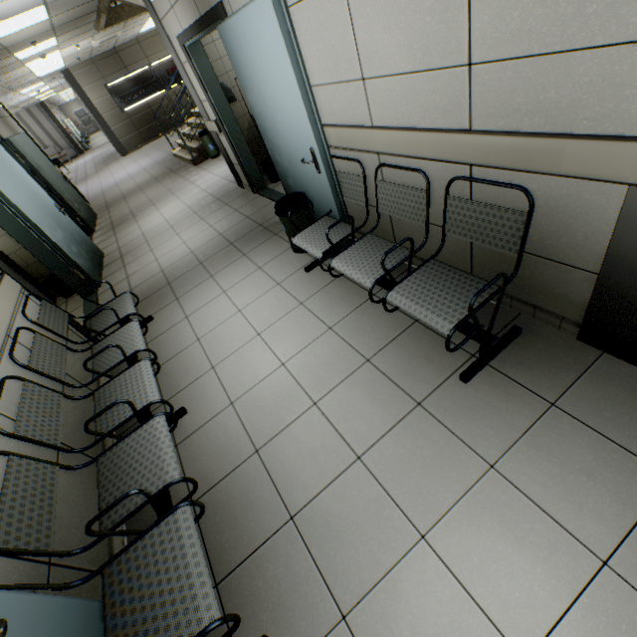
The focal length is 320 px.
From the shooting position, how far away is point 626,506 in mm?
1388

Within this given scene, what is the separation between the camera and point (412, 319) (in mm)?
2488

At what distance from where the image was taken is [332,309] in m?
2.88

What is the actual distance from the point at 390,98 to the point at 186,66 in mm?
4148

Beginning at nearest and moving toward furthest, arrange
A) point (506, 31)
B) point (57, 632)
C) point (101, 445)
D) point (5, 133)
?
point (57, 632), point (506, 31), point (101, 445), point (5, 133)

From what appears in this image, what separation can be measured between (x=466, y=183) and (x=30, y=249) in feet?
17.2

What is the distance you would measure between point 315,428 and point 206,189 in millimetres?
6211

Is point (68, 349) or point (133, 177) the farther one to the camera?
point (133, 177)

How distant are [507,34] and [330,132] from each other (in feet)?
5.04

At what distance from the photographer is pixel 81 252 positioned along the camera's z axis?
498cm

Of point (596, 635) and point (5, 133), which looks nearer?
point (596, 635)

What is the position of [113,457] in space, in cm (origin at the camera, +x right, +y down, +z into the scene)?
(-123, 83, 191)

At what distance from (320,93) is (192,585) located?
320 centimetres

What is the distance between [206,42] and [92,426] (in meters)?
5.45

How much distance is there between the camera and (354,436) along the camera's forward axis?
6.57 ft

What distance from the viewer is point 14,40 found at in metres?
6.14

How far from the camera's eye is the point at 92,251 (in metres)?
5.44

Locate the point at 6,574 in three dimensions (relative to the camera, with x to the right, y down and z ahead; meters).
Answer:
(-1.33, 1.09, 1.36)

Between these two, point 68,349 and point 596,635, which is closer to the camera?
point 596,635

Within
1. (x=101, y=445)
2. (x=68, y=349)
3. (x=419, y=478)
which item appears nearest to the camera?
(x=419, y=478)

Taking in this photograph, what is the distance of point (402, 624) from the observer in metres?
1.37

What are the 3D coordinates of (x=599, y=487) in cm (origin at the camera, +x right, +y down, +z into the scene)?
(129, 77, 146)

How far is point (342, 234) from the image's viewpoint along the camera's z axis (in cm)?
279
